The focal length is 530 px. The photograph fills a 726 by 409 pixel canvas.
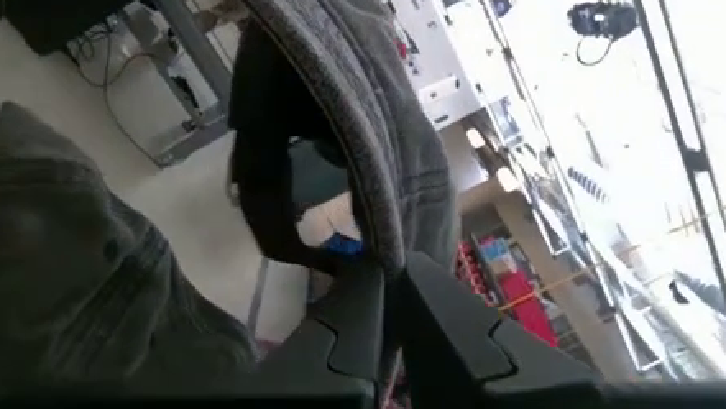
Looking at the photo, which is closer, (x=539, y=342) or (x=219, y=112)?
(x=539, y=342)

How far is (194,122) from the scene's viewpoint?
2871 millimetres

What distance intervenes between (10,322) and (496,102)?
4.56m

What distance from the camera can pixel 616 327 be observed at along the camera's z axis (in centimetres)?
447.9

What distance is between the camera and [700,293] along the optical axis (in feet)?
13.58

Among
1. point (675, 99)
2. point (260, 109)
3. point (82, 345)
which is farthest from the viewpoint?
point (675, 99)

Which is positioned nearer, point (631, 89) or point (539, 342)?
point (539, 342)

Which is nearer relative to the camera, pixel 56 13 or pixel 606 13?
pixel 56 13

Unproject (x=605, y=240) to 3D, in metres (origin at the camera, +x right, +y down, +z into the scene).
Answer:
(2.057, 0.305, 4.595)

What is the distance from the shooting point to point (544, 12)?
13.758 ft

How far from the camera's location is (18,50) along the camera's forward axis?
1.98m

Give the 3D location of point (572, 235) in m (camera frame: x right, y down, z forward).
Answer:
(1.776, 0.263, 4.586)

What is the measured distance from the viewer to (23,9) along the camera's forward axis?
1.98 metres

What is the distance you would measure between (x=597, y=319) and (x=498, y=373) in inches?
193.44

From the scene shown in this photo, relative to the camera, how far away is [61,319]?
20.8cm

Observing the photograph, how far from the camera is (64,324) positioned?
20.9 centimetres

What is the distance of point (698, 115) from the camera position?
2.61 metres

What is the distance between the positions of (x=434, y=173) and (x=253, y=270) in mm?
3116

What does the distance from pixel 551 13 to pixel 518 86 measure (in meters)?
0.60

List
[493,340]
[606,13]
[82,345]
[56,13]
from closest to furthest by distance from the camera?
[493,340] < [82,345] < [56,13] < [606,13]

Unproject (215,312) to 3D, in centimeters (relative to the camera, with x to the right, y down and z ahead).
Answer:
(-8.3, 6.1, 30.0)

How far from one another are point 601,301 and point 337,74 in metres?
4.89
